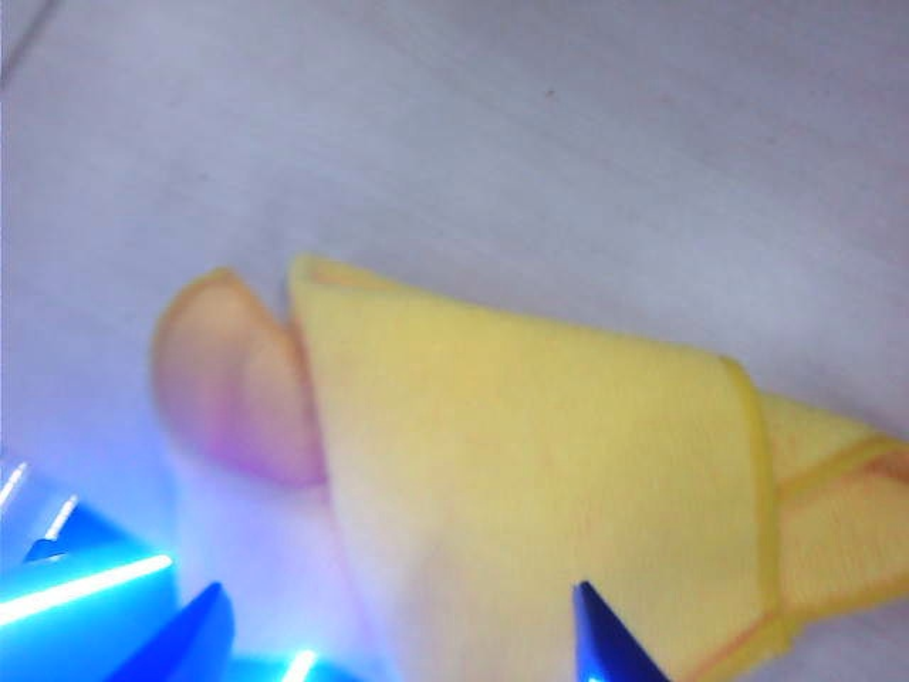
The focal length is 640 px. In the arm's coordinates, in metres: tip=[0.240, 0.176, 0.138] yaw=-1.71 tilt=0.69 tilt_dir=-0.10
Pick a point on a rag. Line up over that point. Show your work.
Rag: at (540, 471)
Where the gripper would land: (449, 508)
Error right in the picture ≈ 0.027 m
Error up in the picture ≈ 0.012 m
Picture right, in the arm's axes = (cos(yaw), sin(yaw)) = (cos(-1.71), sin(-1.71)) = (-0.139, -0.990)
Picture up, in the arm's axes = (-sin(yaw), cos(yaw)) = (0.990, -0.139)
Move = error right × picture right + error up × picture up = 0.027 × (-0.139, -0.990) + 0.012 × (0.990, -0.139) = (0.008, -0.028) m
Target = tip + move = (0.240, 0.176) + (0.008, -0.028) = (0.248, 0.148) m
Distance to move = √(0.008² + (-0.028)²) = 0.029 m
Lined up to begin with (within 0.02 m)? 0.029 ≥ 0.02, so no
